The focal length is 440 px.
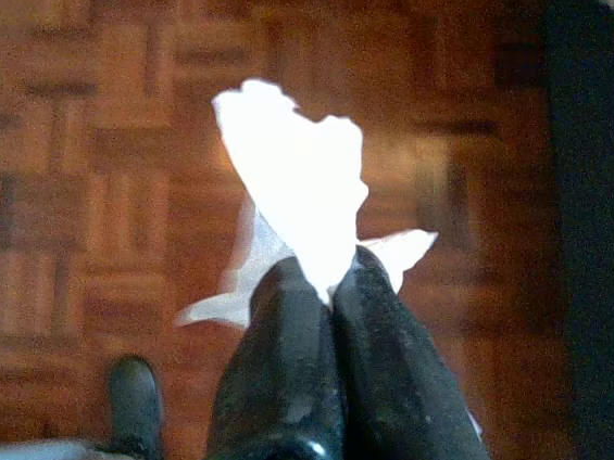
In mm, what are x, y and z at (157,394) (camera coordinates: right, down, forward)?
(-231, 254, 674)

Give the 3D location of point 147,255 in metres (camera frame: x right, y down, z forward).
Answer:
(-0.257, 0.041, 0.710)

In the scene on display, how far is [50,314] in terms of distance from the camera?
2.322ft

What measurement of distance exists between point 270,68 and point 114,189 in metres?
0.337

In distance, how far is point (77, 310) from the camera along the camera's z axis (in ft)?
2.316

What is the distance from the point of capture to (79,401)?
2.263ft

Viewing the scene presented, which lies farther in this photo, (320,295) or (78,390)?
(78,390)

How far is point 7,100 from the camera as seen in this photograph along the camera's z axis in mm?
806

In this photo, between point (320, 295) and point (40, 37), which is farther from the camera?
point (40, 37)

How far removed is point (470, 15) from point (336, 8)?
0.263m

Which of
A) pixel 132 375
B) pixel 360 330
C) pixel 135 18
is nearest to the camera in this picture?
pixel 360 330

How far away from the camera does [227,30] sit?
79.1cm

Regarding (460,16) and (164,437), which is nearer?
(164,437)

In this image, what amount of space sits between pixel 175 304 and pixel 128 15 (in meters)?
0.535

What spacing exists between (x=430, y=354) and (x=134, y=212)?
0.734 meters

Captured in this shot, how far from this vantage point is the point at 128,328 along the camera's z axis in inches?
27.50

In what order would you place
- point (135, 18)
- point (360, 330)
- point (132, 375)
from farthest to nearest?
point (135, 18) > point (132, 375) > point (360, 330)

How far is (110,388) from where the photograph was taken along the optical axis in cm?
66.3

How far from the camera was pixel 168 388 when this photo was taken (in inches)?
26.82

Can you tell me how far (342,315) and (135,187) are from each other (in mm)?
739

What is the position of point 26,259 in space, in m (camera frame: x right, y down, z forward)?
(-0.453, 0.048, 0.713)

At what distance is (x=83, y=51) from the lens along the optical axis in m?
0.811

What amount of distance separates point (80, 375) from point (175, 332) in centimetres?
16.8
